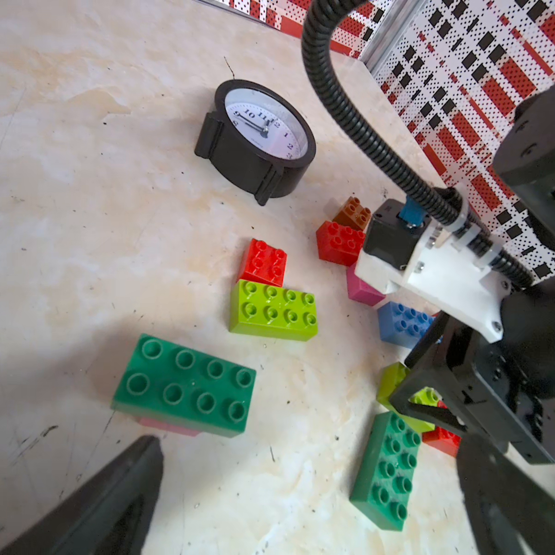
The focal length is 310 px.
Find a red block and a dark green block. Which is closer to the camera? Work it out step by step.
Red block: pixel (341, 241), depth ~ 29.7 cm
Dark green block: pixel (184, 388), depth ~ 15.5 cm
Comparison: 15.5 < 29.7
Answer: dark green block
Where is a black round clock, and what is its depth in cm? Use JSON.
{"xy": [264, 137], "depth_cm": 30.4}
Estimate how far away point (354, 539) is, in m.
0.202
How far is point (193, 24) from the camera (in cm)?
37.9
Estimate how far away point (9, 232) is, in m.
0.180
